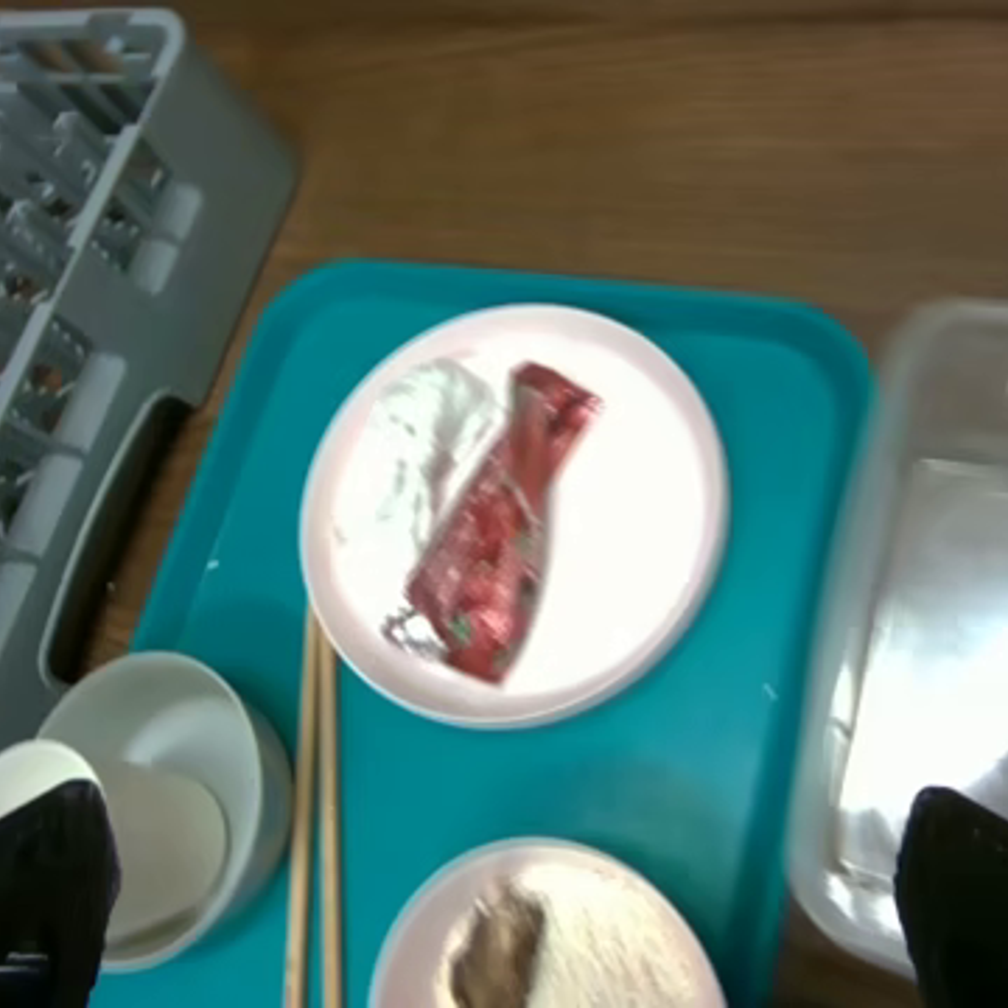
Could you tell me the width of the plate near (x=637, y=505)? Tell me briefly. The width of the plate near (x=637, y=505) is 18.2 centimetres.
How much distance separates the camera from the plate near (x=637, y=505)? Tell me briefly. From the viewpoint of this photo, the plate near (x=637, y=505) is 37.5 centimetres away.
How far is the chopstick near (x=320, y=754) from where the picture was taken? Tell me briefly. The depth of the chopstick near (x=320, y=754) is 39.0 centimetres.
